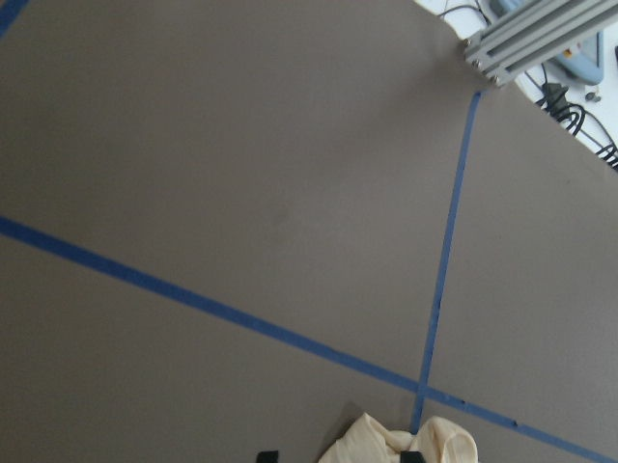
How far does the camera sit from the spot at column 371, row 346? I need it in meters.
0.37 meters
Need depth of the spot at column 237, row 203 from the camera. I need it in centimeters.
34 centimeters
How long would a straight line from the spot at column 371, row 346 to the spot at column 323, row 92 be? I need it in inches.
9 inches
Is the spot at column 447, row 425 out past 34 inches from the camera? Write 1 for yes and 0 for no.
0
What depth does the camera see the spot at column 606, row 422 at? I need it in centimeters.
51 centimeters
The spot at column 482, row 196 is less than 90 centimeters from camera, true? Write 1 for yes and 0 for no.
1
